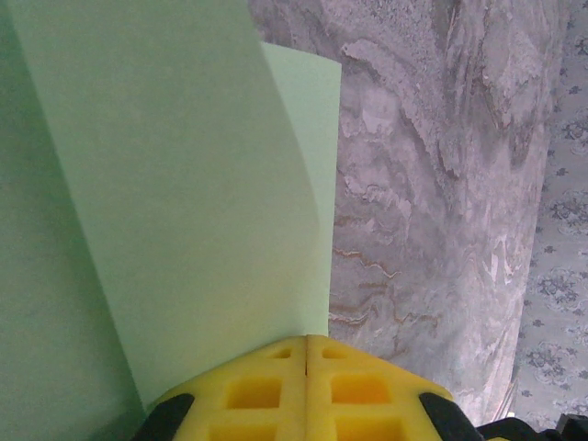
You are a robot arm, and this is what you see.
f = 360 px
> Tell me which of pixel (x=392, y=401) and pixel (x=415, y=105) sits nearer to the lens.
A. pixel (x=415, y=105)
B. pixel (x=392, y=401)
B.
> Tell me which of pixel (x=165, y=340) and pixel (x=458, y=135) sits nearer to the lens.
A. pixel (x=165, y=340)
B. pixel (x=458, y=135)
A.
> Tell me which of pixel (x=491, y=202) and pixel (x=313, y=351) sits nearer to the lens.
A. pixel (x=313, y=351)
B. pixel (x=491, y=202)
A.
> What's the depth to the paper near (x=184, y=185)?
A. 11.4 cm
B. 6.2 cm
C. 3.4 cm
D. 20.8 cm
B.
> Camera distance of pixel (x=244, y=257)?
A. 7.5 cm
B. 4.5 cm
A.
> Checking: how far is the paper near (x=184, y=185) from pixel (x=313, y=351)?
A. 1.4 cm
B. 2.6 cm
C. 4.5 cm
C.
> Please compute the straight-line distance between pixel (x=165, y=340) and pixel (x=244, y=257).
2.2 cm
